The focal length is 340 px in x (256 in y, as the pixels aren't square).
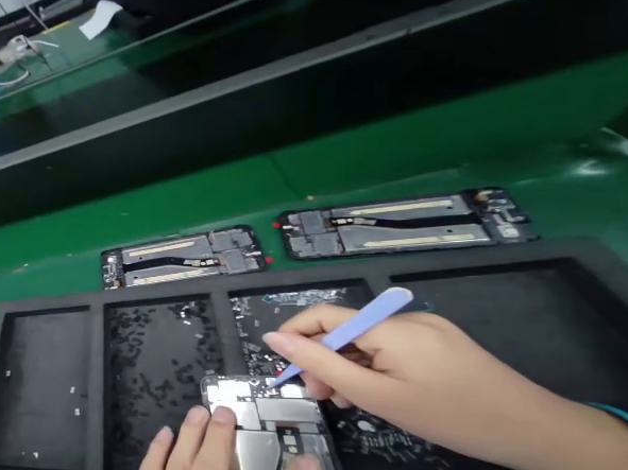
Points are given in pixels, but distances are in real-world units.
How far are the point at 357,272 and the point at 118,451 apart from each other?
0.903 ft

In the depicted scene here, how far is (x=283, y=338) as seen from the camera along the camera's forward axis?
0.736 ft

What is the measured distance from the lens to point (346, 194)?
1.448ft

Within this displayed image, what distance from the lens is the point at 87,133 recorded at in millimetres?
514

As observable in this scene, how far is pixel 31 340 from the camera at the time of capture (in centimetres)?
26.1

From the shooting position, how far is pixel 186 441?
0.212 meters

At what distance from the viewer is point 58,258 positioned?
0.347m

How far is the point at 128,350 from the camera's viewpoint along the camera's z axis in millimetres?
279

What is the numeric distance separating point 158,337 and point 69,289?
127 mm

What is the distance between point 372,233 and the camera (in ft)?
1.319

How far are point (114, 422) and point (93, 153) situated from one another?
0.803 m

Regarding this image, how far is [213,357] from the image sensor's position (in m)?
0.292

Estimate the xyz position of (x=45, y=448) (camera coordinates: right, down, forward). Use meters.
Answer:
(-0.192, 0.244, 0.208)

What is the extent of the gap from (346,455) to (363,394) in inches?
3.93

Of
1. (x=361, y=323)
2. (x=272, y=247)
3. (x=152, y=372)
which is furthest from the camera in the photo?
(x=272, y=247)

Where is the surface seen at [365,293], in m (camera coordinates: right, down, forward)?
(0.038, 0.063, 0.344)

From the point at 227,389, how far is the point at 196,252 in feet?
0.584

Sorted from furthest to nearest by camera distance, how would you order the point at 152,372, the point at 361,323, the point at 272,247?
1. the point at 272,247
2. the point at 152,372
3. the point at 361,323

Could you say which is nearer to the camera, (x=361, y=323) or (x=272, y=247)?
(x=361, y=323)

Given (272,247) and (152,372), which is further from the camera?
(272,247)

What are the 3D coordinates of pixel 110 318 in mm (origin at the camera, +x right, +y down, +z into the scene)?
(-170, 107, 291)

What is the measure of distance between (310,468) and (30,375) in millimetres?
241
